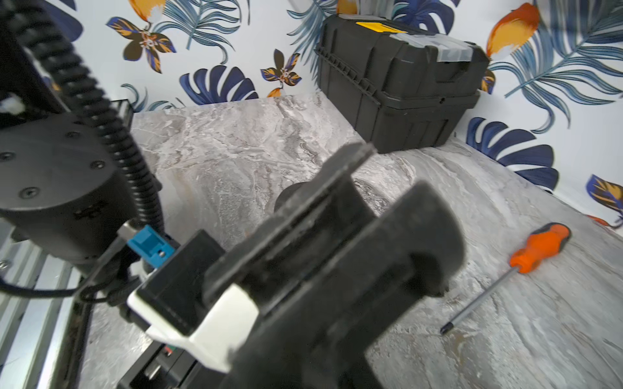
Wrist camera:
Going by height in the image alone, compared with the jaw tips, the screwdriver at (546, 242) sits higher.
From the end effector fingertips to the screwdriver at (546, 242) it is 37.2 cm.
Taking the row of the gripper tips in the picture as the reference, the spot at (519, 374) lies below it.
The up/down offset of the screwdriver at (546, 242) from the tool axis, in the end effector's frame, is 9.6 cm down.
